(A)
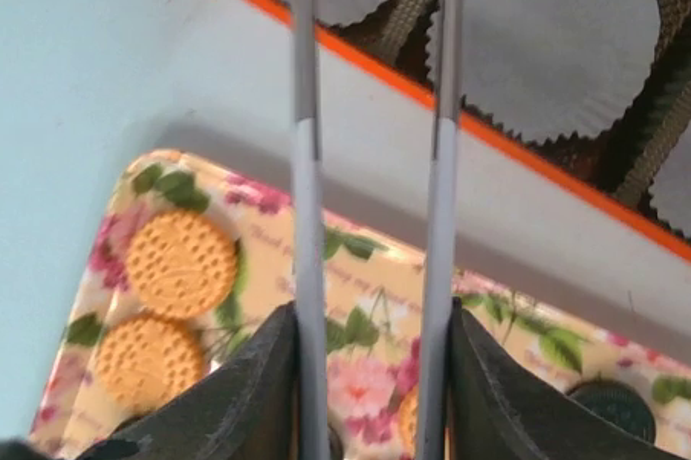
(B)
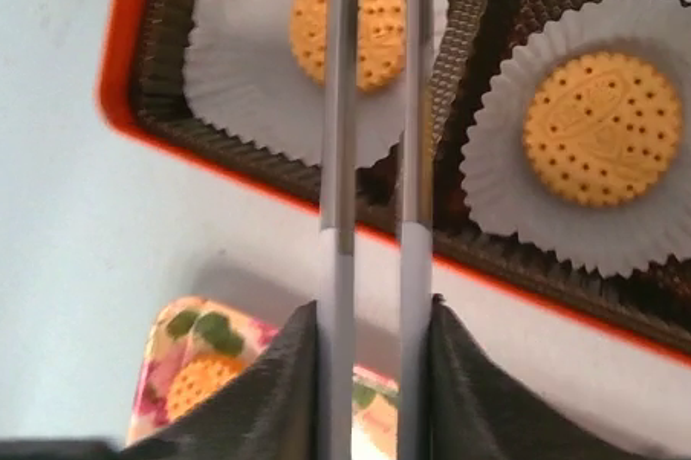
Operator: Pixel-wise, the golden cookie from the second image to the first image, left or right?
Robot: left
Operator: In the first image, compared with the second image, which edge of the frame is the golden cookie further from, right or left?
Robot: right
